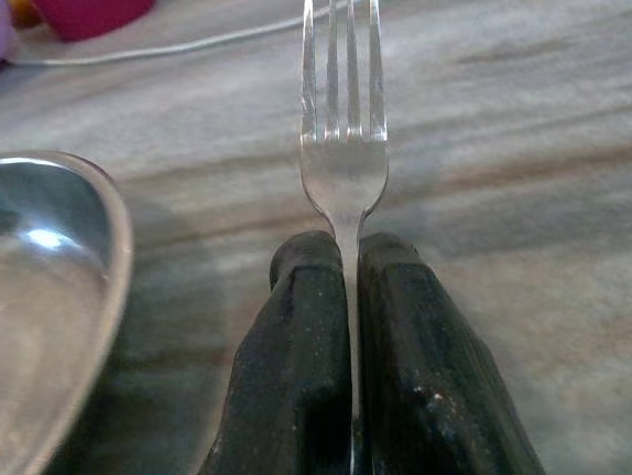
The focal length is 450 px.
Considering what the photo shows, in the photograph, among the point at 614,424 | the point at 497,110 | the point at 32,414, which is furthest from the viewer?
the point at 497,110

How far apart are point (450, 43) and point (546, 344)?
0.15 meters

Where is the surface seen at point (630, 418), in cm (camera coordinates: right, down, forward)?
(6.1, 3.5, 8.8)

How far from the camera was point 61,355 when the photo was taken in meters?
0.12

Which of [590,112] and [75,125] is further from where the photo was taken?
[75,125]

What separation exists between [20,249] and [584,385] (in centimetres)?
16.9

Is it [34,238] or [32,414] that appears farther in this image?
[34,238]

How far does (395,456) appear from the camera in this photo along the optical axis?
0.06 metres

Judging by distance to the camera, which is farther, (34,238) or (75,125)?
(75,125)

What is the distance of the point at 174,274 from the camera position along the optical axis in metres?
0.14

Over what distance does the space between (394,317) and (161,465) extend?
0.07 meters

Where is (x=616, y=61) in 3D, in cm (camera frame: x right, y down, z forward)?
(11.0, -6.4, 16.0)

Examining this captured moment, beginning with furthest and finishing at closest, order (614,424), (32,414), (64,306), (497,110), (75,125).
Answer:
(75,125), (497,110), (64,306), (32,414), (614,424)

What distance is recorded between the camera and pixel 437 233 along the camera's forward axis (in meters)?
0.13

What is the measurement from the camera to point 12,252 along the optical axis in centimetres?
15.1

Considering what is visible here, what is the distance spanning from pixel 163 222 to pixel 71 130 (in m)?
0.11

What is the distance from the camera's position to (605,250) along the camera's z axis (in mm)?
111

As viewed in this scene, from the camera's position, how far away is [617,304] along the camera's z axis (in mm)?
102

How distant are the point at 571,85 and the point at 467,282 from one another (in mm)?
94

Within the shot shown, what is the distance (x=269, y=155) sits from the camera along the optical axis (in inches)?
6.69

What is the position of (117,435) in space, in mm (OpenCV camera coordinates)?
(-48, 48, 108)

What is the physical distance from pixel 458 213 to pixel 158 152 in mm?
130

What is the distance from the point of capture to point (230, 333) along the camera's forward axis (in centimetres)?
12.0
